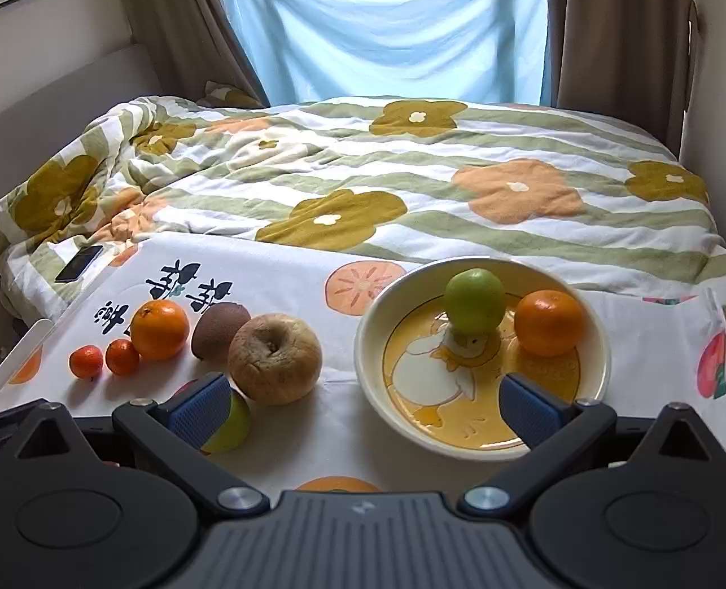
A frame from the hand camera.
Prompt: From the camera's point of view, which is nearer: point (249, 475) or point (244, 179)?
Response: point (249, 475)

Prompt: Along the camera's depth axis, how much farther is point (416, 426) than point (445, 447) (inches)? Leave out the unit.
Response: 1.6

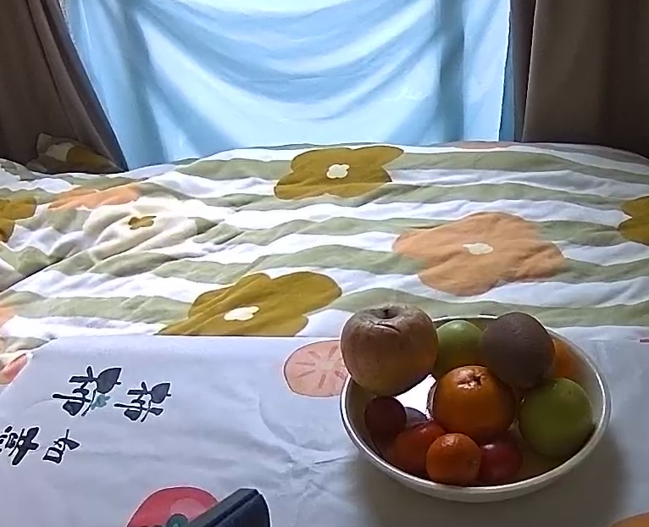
Prompt: From the camera's point of view, which is nearer: point (644, 204) or point (420, 463)?
Response: point (420, 463)

Prompt: Along the camera's depth axis, how much farther is point (645, 164) than point (73, 375) (inches)? Leave out the unit.
Response: 29.7

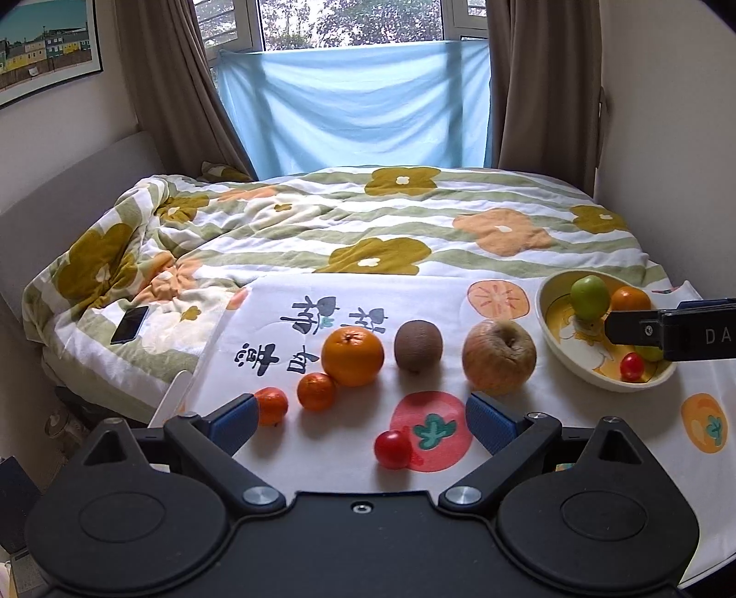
Prompt: From the camera's point of view, which is nearer: point (482, 336) or point (376, 382)?
Response: point (482, 336)

Prompt: Along the camera's depth axis, how much farther is point (462, 42) than point (510, 260) (inches)? Leave out the unit.
Response: 12.7

